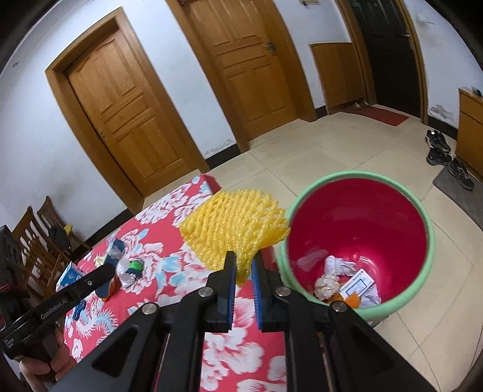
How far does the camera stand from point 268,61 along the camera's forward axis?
1.518 m

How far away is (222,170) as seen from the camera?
171.1 cm

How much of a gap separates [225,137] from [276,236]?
1.731 m

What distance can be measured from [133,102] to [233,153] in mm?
1194

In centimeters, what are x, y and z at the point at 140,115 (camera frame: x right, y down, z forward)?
(-102.0, -94.4, 148.1)

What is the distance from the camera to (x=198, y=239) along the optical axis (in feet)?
0.442

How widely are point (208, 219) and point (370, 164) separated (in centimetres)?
131.7

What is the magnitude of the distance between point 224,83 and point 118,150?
1.327 m

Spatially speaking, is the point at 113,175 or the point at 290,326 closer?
the point at 290,326

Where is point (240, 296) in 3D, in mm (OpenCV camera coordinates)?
(-2, 102, 200)

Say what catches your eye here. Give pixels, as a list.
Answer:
- green-rimmed red plastic bin [428, 229]
- yellow foam fruit net [235, 232]

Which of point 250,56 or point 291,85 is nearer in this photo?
point 250,56

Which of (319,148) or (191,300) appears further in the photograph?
(319,148)

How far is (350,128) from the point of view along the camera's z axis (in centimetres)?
144.5

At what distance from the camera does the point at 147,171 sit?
6.091ft

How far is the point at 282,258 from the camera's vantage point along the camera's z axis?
25.7cm

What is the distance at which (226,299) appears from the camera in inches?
2.97

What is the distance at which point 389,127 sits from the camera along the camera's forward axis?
1247mm
